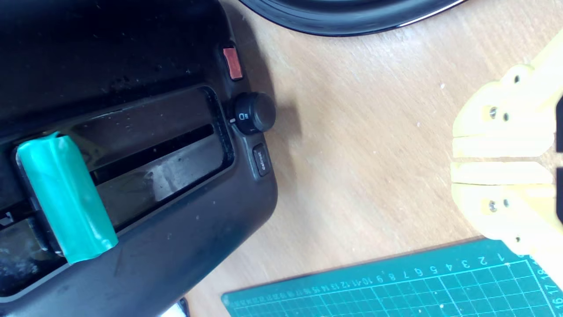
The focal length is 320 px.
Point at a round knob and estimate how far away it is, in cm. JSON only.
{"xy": [255, 107], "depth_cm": 27.3}
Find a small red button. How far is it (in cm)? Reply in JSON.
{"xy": [229, 51], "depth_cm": 28.1}
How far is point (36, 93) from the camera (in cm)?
16.6
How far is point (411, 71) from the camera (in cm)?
26.5
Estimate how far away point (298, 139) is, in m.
0.346
